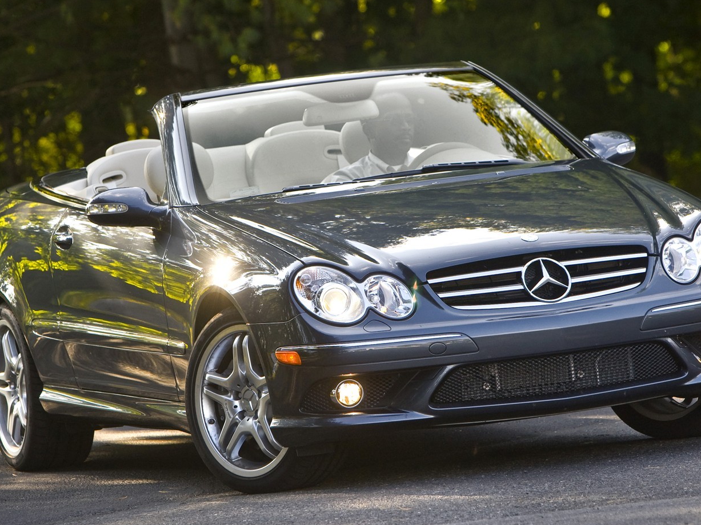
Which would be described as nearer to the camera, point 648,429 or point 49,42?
point 648,429

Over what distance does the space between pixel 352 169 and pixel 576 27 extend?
113ft

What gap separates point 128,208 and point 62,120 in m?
38.8

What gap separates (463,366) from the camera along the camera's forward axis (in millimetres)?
10845

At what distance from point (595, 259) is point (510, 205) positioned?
0.71 meters

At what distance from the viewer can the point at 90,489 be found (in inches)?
532

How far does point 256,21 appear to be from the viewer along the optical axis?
4454cm

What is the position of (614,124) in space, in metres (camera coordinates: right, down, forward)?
(4.79, -2.51, 55.76)

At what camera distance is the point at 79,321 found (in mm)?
13987

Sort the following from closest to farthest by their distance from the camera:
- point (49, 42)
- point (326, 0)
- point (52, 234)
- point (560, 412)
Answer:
1. point (560, 412)
2. point (52, 234)
3. point (326, 0)
4. point (49, 42)

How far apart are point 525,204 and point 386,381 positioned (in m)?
1.31

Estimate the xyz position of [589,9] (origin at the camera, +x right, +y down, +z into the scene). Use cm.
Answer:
(392, -416, 5050)

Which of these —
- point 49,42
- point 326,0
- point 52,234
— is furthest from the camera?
point 49,42

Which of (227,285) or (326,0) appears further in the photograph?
(326,0)

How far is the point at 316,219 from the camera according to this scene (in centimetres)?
1179

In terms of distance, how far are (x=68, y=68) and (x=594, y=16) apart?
334 inches

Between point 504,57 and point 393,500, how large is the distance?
36.6m

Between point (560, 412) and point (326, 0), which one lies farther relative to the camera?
point (326, 0)

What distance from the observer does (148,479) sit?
13.7 metres

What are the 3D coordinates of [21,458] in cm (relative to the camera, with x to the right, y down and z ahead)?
(-162, 97, 1515)

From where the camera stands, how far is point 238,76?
2132 inches

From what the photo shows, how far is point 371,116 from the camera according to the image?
1405 centimetres

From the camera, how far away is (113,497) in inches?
502
